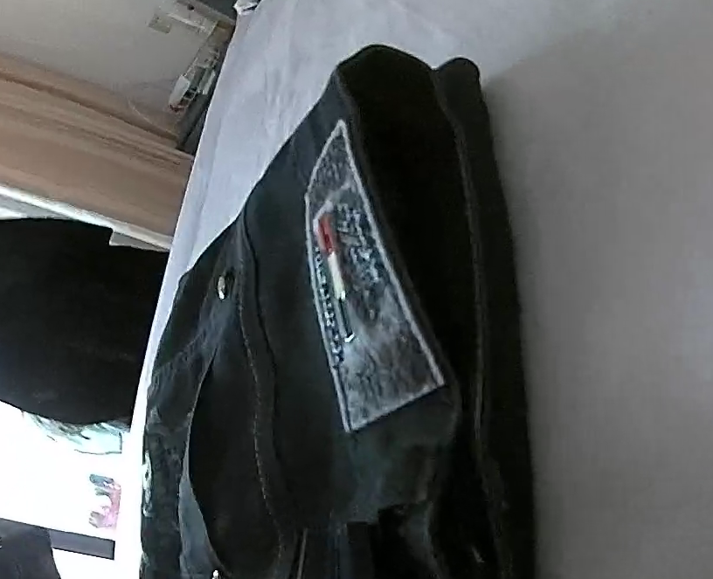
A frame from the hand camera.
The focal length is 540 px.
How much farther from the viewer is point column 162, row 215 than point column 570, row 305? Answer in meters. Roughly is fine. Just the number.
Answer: 1.67
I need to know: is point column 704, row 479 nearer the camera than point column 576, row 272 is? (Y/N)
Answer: Y.
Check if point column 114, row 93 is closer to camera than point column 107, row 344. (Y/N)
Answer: N.
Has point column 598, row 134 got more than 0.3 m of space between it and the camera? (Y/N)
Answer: N.
